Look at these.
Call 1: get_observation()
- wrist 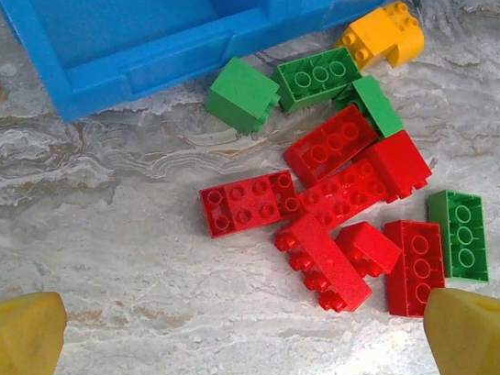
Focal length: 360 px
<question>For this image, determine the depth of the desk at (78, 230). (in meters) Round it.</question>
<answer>0.22</answer>
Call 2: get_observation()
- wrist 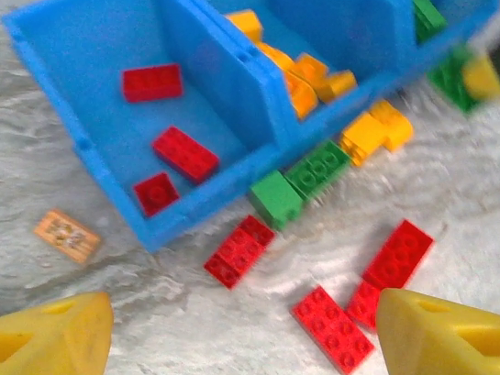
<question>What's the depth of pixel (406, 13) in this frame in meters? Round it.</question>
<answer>0.33</answer>
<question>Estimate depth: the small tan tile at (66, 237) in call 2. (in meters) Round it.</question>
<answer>0.32</answer>
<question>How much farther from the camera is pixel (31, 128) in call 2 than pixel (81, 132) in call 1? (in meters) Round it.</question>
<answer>0.15</answer>
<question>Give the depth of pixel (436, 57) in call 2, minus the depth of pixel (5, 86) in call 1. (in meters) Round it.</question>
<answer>0.16</answer>
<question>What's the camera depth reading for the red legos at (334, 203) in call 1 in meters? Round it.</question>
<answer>0.25</answer>
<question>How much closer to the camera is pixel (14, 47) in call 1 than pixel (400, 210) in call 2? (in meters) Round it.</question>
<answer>0.12</answer>
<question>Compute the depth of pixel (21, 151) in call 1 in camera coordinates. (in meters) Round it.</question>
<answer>0.23</answer>
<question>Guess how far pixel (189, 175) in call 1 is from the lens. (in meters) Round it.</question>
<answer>0.25</answer>
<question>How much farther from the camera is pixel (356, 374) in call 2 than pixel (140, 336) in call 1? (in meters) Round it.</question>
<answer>0.08</answer>
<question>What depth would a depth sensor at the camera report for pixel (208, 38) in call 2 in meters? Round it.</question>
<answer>0.31</answer>
